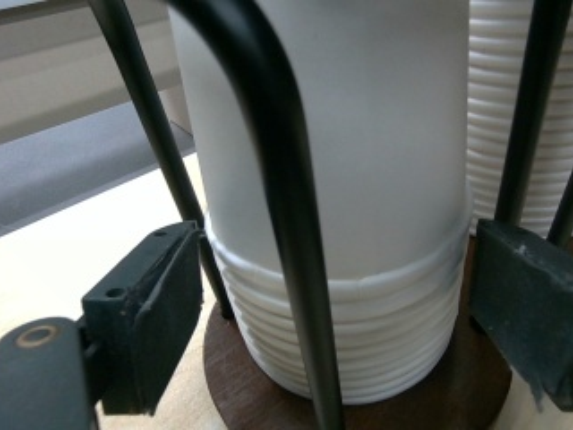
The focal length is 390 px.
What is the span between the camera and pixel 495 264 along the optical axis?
0.082m

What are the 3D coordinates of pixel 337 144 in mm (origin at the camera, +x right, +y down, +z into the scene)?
(8, -11, 61)

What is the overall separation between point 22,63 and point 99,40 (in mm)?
228

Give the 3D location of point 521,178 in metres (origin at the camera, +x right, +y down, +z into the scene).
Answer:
(0.053, -0.008, 0.084)

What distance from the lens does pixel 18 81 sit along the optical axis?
1.208 metres

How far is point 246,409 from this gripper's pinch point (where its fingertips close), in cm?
5.8

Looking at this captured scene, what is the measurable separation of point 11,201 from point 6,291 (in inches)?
65.43

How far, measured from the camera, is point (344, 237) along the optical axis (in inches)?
2.75

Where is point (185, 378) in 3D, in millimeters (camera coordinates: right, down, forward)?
(-37, 60, 143)

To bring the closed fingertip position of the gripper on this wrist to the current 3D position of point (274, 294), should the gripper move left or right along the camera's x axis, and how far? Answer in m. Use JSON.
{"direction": "left", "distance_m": 0.018}

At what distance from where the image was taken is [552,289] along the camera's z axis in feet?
0.215

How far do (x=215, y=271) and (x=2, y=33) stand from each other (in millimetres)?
1392

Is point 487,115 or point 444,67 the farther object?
point 487,115

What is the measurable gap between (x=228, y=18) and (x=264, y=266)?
0.180ft

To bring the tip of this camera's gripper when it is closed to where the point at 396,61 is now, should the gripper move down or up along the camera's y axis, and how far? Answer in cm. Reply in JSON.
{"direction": "up", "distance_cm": 3.0}

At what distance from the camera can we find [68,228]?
0.236m

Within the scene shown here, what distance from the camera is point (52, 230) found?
0.236 m

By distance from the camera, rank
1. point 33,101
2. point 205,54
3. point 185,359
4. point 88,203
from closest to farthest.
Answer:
point 205,54 < point 185,359 < point 88,203 < point 33,101

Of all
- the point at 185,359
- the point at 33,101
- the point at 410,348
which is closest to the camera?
the point at 410,348

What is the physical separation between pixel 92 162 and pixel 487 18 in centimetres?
189.7

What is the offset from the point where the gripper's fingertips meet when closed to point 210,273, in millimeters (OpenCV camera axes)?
(-39, 10, 8)

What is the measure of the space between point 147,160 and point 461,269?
1.743 meters

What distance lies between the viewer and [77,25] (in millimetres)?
1207

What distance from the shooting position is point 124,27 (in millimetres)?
86

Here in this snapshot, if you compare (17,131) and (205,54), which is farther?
(17,131)

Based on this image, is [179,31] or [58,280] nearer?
[179,31]

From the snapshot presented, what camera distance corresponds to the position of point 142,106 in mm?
99
